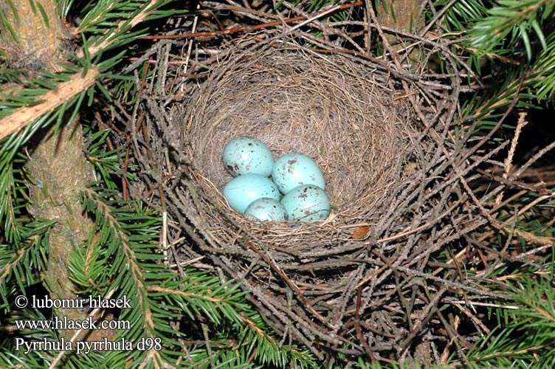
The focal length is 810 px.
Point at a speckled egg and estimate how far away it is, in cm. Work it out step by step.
Position in the image: (249, 190)
Edge pixels: (223, 195), (277, 186)
Size in the image = sqrt((277 - 223)**2 + (195 - 186)**2) = 55 px
Physical size ~ 2.0 cm
Distance from the camera = focal length * physical size / size in the image = 810 * 2.0 / 55 = 29.5 cm
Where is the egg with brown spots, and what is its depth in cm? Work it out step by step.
Position in the image: (307, 204)
Edge pixels: (281, 203), (330, 204)
Size in the image = sqrt((330 - 281)**2 + (204 - 203)**2) = 49 px
Physical size ~ 1.7 cm
Distance from the camera = focal length * physical size / size in the image = 810 * 1.7 / 49 = 28.1 cm
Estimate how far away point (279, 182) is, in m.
0.312
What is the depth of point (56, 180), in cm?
21.1
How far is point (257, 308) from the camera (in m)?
0.225
